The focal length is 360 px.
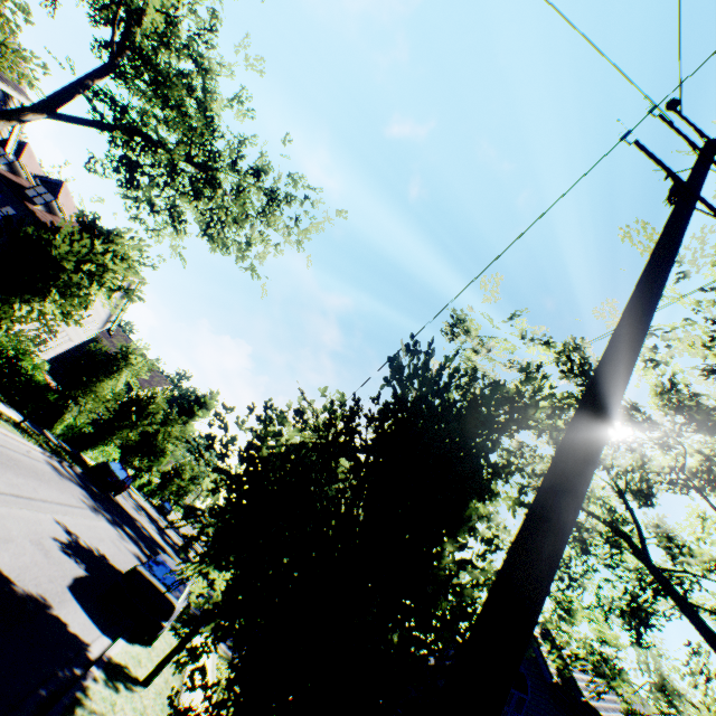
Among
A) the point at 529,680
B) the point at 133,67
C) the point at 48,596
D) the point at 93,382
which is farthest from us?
the point at 133,67

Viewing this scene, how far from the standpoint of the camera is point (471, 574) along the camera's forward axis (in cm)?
305

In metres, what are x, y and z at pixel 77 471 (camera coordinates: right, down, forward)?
(-16.74, 6.78, 21.39)

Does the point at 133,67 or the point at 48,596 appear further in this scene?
the point at 133,67

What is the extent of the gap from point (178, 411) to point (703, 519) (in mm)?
50183

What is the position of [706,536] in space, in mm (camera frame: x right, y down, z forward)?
(7993, 4093, 8211)

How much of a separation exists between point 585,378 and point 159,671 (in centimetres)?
1163

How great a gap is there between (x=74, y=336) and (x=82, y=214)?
28.9 meters

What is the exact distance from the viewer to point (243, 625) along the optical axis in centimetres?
309

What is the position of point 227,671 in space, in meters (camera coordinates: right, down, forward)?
(-5.61, 13.52, 15.42)

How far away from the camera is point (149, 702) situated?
7500 mm

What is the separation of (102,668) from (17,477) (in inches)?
307

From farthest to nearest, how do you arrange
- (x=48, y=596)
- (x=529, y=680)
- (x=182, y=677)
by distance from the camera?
1. (x=529, y=680)
2. (x=182, y=677)
3. (x=48, y=596)

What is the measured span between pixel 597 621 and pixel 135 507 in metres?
35.4

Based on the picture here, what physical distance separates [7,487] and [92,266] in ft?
22.1

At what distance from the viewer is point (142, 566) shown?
33.5 feet

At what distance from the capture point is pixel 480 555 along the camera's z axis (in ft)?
14.4

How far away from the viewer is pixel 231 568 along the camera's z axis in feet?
12.3

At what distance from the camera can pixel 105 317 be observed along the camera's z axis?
1399 inches

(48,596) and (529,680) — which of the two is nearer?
(48,596)

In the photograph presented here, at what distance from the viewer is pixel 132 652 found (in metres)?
8.60

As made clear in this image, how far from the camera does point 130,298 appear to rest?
1243 centimetres
